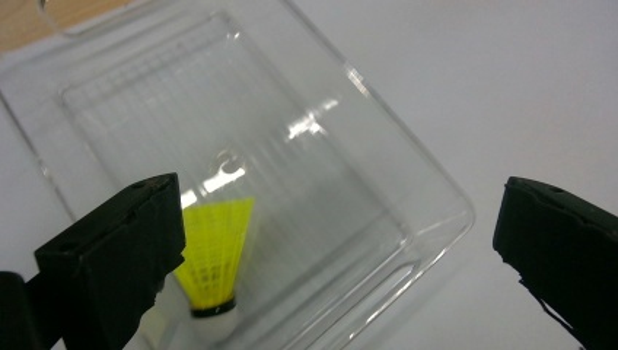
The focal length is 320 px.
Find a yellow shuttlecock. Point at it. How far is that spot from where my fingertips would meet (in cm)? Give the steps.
Where the fingertips would meet: at (336, 196), depth ≈ 11.4 cm
Yellow shuttlecock: at (217, 220), depth ≈ 20.5 cm
Forward = object depth - fingertip depth = 20.5 - 11.4 = 9.1 cm
Right of the fingertips ≈ -6.9 cm
Down from the fingertips ≈ 2.2 cm
Distance = √(forward² + right² + down²) = √(9.1² + (-6.9)² + 2.2²) = 11.6 cm
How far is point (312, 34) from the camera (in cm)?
27.6
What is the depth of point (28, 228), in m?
0.209
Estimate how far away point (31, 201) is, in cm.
21.4
